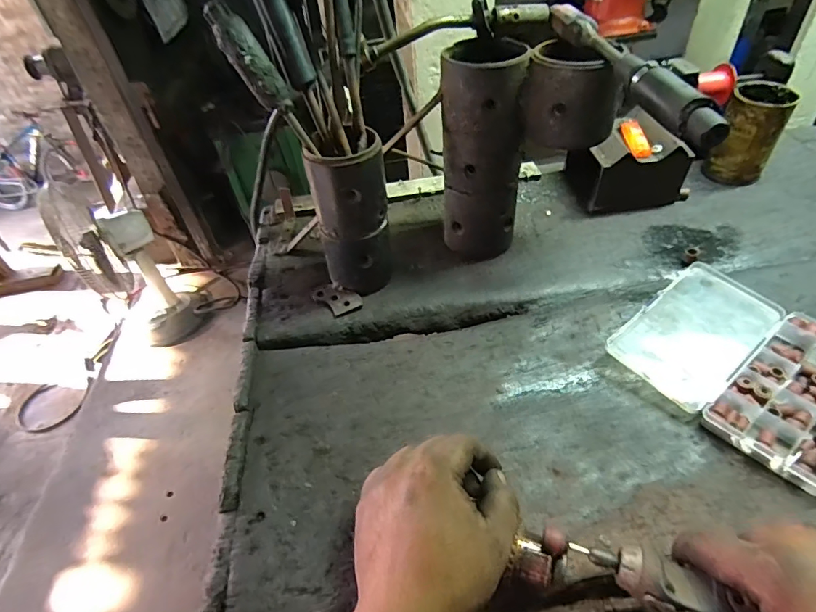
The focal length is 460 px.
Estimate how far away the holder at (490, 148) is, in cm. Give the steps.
Edge pixels: (486, 39), (476, 260)
True span across the view ≈ 25.7 cm
Span in the image = √((486 - 476)² + (260 - 39)²) = 221 px
Distance = focal length × true span / span in the image = 460 × 25.7 / 221 = 53.5 cm
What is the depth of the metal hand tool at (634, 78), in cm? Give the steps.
Edge pixels: (552, 7), (722, 141)
True span across the view ≈ 18.2 cm
Span in the image = √((722 - 552)² + (141 - 7)²) = 216 px
Distance = focal length × true span / span in the image = 460 × 18.2 / 216 = 38.8 cm
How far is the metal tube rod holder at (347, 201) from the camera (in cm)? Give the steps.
Edge pixels: (369, 128), (361, 295)
True span across the view ≈ 18.7 cm
Span in the image = √((369 - 361)² + (295 - 128)²) = 167 px
Distance = focal length × true span / span in the image = 460 × 18.7 / 167 = 51.5 cm
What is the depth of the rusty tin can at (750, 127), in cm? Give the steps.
Edge pixels: (773, 81), (722, 184)
True span across the view ≈ 16.0 cm
Span in the image = √((773 - 722)² + (184 - 81)²) = 115 px
Distance = focal length × true span / span in the image = 460 × 16.0 / 115 = 64.0 cm
